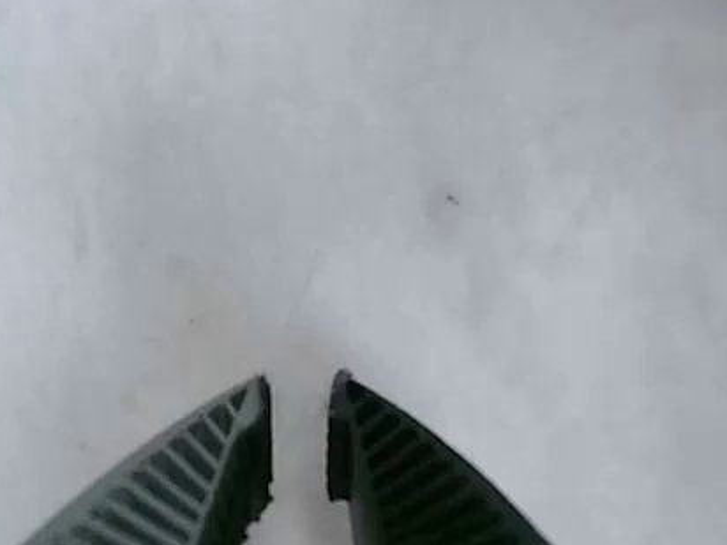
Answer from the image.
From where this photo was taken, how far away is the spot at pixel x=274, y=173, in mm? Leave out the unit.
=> 149
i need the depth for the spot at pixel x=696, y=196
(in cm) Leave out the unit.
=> 12.1
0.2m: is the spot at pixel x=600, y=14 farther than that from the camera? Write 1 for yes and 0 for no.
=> 0
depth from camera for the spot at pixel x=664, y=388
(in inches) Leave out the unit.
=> 4.8
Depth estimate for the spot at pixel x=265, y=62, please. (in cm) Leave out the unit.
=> 15.1
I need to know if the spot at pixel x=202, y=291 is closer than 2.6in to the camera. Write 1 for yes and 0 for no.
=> 0
